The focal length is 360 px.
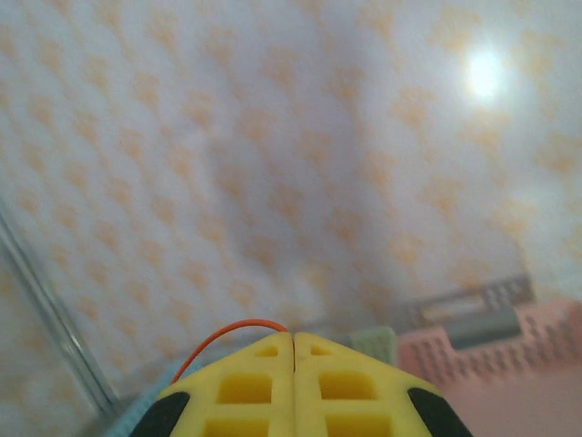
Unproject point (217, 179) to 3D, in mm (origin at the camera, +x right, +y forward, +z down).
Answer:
(-122, 566, -57)

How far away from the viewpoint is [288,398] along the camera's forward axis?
62 millimetres

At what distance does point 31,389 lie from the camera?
0.678m

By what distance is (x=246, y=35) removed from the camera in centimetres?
48.9

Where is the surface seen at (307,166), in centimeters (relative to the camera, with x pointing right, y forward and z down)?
(1.9, 51.9, -7.2)

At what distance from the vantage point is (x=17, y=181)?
0.684 meters

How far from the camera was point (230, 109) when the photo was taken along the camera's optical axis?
1.727 ft

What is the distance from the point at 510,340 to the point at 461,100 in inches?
11.56

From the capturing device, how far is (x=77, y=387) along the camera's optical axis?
29.62 inches

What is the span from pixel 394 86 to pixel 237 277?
38.4 cm

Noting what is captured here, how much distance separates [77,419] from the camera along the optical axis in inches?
28.88

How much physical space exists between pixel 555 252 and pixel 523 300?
7.9 centimetres

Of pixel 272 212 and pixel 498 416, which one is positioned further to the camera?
pixel 272 212

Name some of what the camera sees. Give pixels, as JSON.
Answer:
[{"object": "orange cable", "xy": [244, 323]}]

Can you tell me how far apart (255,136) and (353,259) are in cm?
23.5

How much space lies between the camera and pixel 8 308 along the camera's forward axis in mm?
684

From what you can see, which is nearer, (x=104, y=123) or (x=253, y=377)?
(x=253, y=377)

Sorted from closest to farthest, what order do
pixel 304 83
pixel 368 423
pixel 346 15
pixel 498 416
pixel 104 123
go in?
pixel 368 423 → pixel 498 416 → pixel 346 15 → pixel 304 83 → pixel 104 123
